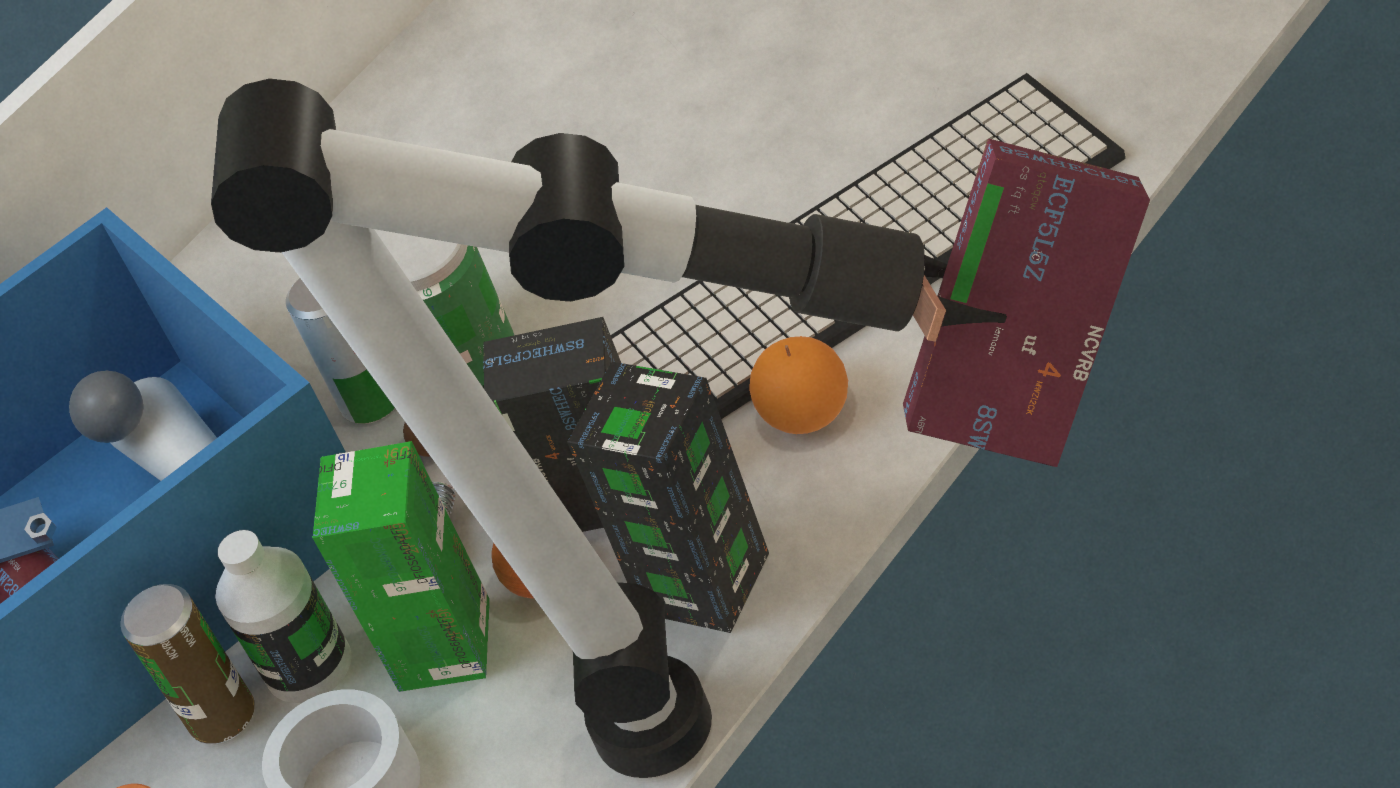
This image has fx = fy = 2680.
Please determine how far apart the bottle at (280,619) and the box at (670,492) are. (in m) A rough figure will do. The real-world distance between the bottle at (280,619) and the box at (670,492) is approximately 0.3m.
quick q: the can at (188,663) under 4m from the cam? yes
Find the distance between the spot at (111,257) and the camera. (in m) A rough figure will do. From the lens, the spot at (111,257) is about 2.1m away.
Along the viewing direction, how far away is the box at (670,492)? (in m) A rough figure will do. Relative to the camera, the box at (670,492) sits at a depth of 1.8m.
Pick the farther one: the spot at (359,230) or the spot at (450,574). From the camera's viewpoint, the farther of the spot at (359,230) and the spot at (450,574) is the spot at (450,574).
